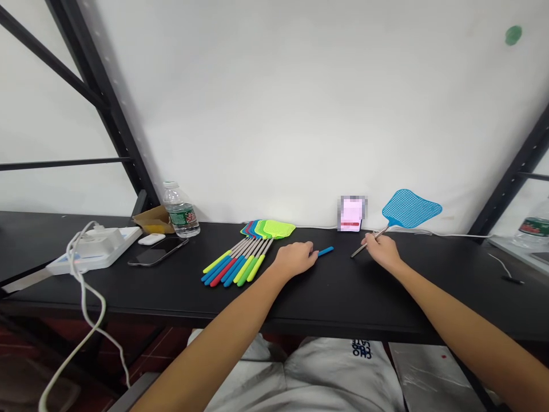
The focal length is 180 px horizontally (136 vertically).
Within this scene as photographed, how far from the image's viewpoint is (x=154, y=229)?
0.646 meters

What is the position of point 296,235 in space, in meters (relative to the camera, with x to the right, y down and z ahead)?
(0.076, 0.130, 0.593)

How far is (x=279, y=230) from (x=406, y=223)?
37.0 centimetres

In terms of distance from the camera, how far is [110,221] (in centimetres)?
80.6

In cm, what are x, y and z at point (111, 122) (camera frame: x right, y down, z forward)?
(-41.8, -29.4, 59.0)

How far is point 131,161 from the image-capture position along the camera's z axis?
0.646 metres

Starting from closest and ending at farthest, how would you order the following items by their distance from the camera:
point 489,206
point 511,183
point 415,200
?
point 415,200, point 511,183, point 489,206

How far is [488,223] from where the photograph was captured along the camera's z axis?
0.466 meters

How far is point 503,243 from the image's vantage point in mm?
464

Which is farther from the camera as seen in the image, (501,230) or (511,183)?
(501,230)

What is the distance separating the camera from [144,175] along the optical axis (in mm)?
677

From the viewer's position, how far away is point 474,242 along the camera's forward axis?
491 mm

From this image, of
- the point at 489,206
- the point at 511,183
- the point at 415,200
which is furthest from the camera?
the point at 489,206

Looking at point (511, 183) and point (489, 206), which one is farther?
point (489, 206)

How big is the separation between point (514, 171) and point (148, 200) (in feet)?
3.692

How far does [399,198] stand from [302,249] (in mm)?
262

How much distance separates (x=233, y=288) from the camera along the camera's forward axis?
39.7 centimetres

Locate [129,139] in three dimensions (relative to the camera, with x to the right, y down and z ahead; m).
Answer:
(-0.401, -0.251, 0.624)

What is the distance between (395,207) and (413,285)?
0.200 m

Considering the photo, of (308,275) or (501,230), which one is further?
(501,230)

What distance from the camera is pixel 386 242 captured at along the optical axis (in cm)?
36.1

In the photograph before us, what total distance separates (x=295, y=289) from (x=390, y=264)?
0.210 meters

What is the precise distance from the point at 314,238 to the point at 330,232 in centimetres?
8.8
